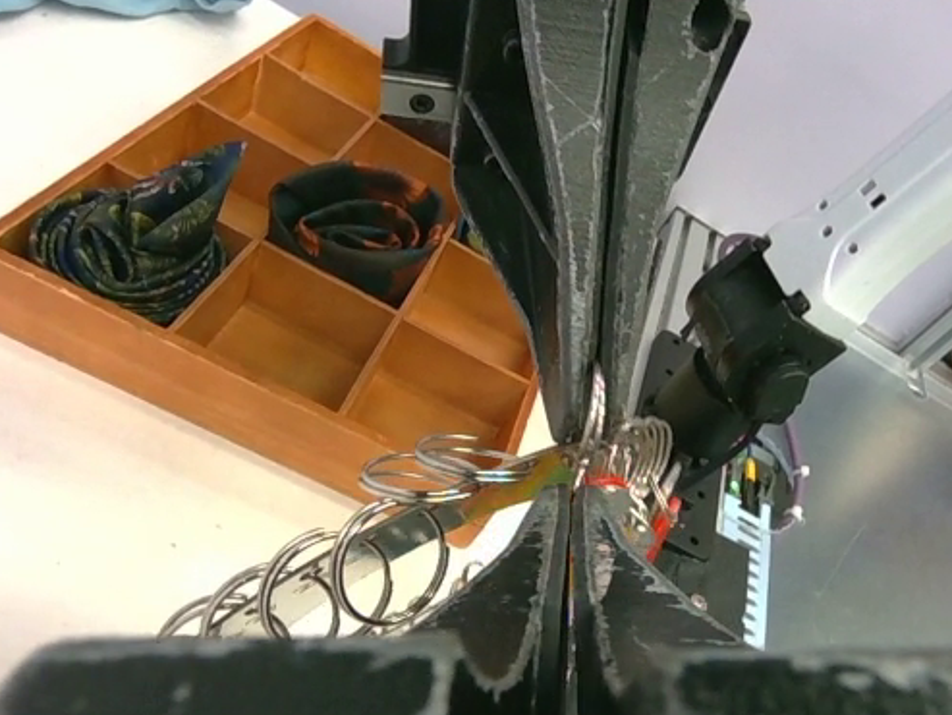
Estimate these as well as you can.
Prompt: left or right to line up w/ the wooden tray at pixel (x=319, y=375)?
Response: left

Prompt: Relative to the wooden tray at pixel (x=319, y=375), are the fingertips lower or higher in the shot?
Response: lower

